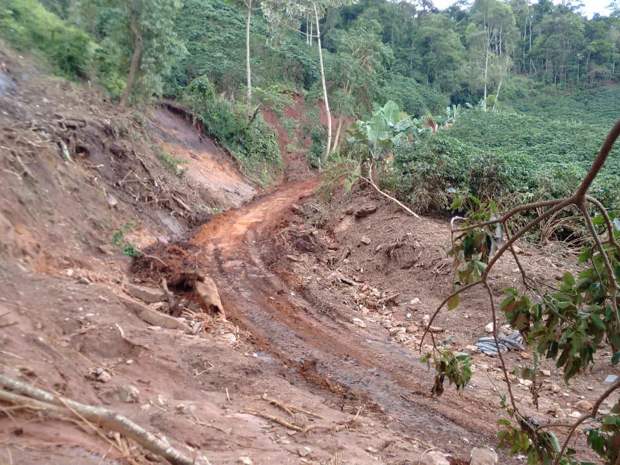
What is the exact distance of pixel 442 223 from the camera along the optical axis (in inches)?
404

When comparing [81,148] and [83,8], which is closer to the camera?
[81,148]

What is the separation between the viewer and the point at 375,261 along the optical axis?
9.67 meters

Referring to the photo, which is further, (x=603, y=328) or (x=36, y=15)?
(x=36, y=15)

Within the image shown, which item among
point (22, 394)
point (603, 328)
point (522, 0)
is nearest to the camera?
point (603, 328)

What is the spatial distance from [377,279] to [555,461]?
283 inches

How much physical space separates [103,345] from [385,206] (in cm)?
807

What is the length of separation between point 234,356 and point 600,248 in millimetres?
4038

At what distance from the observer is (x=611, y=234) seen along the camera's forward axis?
1.99 meters

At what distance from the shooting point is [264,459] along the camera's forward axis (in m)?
3.24

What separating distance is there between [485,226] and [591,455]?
322 centimetres

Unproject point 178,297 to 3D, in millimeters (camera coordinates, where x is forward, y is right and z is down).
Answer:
(6744, -1932, 952)

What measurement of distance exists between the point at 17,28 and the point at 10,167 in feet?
20.0

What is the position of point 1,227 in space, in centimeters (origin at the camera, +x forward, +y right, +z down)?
(563, -386, -7)

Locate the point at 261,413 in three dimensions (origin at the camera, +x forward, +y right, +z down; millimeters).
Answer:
(4068, -431, 1581)

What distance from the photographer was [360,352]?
6.26m

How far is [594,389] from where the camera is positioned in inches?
233

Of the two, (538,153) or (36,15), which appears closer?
(36,15)

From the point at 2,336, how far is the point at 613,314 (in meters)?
3.94

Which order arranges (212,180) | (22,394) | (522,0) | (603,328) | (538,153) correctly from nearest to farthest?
(603,328) < (22,394) < (212,180) < (538,153) < (522,0)

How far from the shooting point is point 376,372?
5.70 m

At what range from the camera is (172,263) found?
7.92 meters

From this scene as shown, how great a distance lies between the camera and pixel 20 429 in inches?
102
